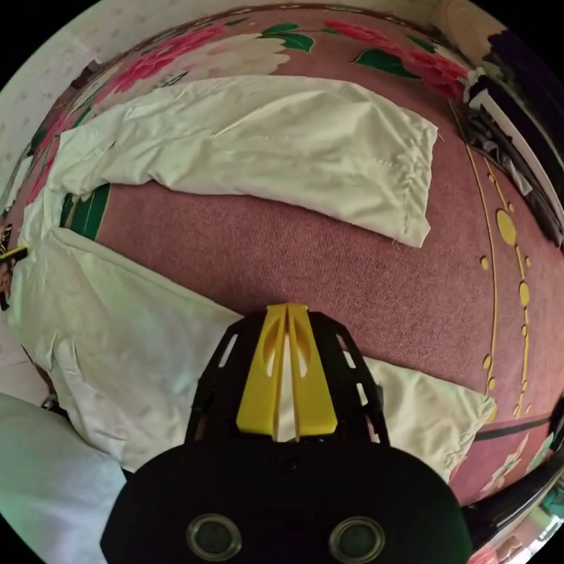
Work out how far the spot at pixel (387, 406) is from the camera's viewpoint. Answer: 0.184 m
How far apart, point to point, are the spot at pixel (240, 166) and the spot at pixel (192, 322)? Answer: 0.202 m
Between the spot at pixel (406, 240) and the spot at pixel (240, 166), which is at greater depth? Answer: the spot at pixel (240, 166)
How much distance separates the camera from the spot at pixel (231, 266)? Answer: 0.237 m
